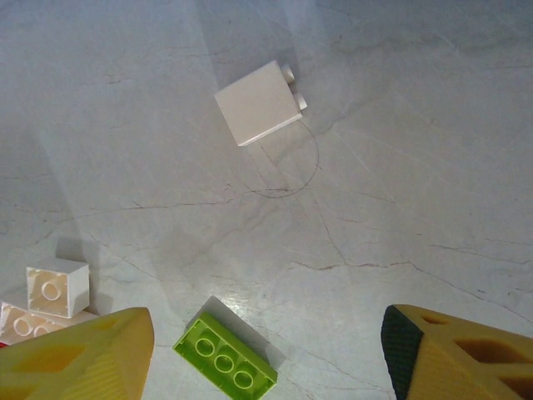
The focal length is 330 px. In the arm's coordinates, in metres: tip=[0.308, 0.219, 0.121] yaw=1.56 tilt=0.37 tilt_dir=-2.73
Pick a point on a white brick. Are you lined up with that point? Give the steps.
White brick: at (257, 102)
Going straight down, the gripper lands at: (295, 237)
Gap right in the picture ~ -0.019 m
Gap up in the picture ~ 0.077 m
Picture right, in the arm's axes = (cos(yaw), sin(yaw)) = (cos(1.56), sin(1.56)) = (0.011, 1.000)
Picture up, in the arm's axes = (-sin(yaw), cos(yaw)) = (-1.000, 0.011)
Move = gap right * picture right + gap up * picture up = -0.019 * (0.011, 1.000) + 0.077 * (-1.000, 0.011) = (-0.077, -0.018) m
New position = tip + move = (0.308, 0.219) + (-0.077, -0.018) = (0.231, 0.201) m
Distance to move = sqrt((-0.077)**2 + (-0.018)**2) = 0.079 m
Lined up (within 0.02 m)? 0.079 >= 0.02, so no
